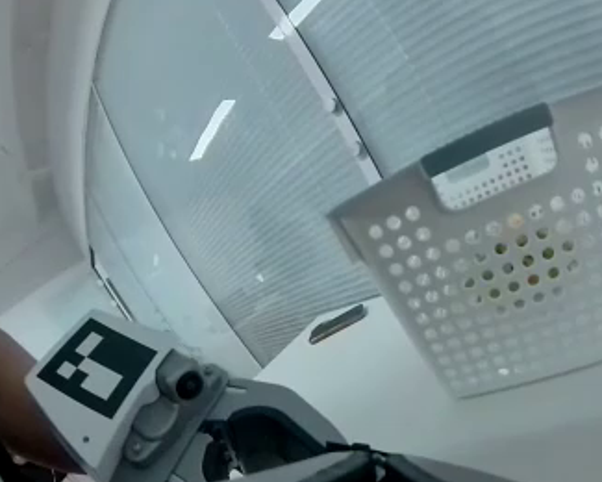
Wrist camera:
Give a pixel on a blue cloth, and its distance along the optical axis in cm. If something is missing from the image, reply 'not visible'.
not visible
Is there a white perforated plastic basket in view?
yes
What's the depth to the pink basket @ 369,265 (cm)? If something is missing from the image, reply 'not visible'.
not visible
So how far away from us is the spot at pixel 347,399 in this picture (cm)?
Close to 33.7 cm.
